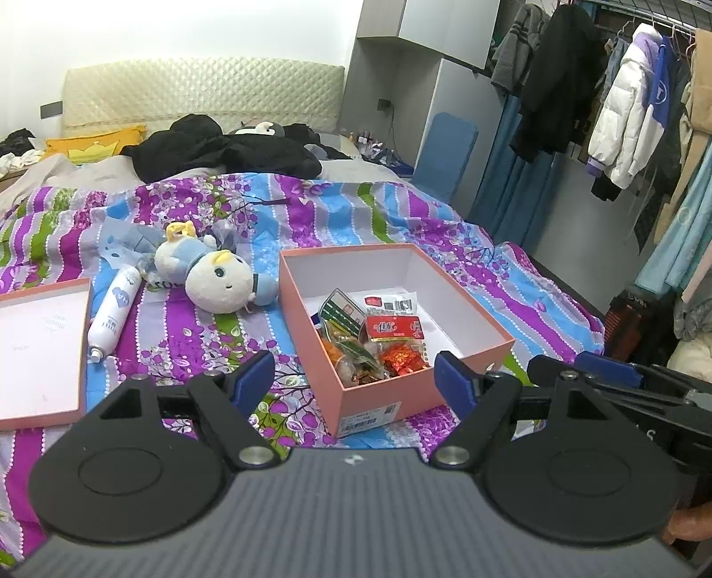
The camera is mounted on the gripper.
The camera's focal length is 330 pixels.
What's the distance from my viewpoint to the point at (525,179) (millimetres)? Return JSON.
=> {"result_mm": 2178}
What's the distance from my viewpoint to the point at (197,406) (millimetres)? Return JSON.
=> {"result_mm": 79}
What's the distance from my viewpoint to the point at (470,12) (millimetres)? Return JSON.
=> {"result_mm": 1521}
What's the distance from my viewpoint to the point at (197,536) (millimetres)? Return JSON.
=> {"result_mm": 35}
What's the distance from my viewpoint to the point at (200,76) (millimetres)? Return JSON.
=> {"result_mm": 1528}
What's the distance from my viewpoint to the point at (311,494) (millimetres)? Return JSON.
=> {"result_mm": 49}
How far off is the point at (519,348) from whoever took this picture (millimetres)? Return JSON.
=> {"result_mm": 644}
